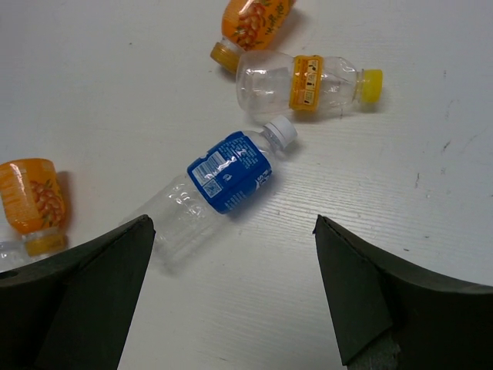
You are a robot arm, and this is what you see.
Q: What's the actual width across the yellow-capped bottle located at 276,82?
[A] 3.3cm
[B] 5.4cm
[C] 1.3cm
[D] 2.1cm
A: B
Q: Quick question, how long is the yellow-capped bottle located at 276,82?
[A] 14.4cm
[B] 10.1cm
A: A
Q: Between the orange bottle located at 29,188 and the yellow-capped bottle located at 276,82, what's the distance?
[A] 20.5cm
[B] 31.6cm
A: B
Q: Determine whether the yellow-capped bottle located at 276,82 or the orange bottle located at 29,188 is closer to the camera.
[A] the orange bottle
[B] the yellow-capped bottle
A: B
